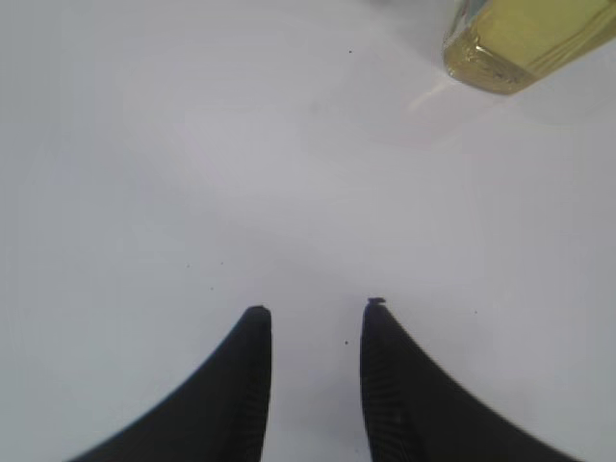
From the camera's point of view, is the bottle at [525, 43] more than 10 cm away?
(A) Yes
(B) No
=> A
What's the distance to the surface at [513, 107] from the camera position?
(A) 71.4 cm
(B) 108.6 cm
(C) 47.0 cm
(D) 30.9 cm
=> D
Depth check: which is nearer the camera, the surface at [538, 41] or the surface at [330, 93]?
(A) the surface at [330, 93]
(B) the surface at [538, 41]
=> B
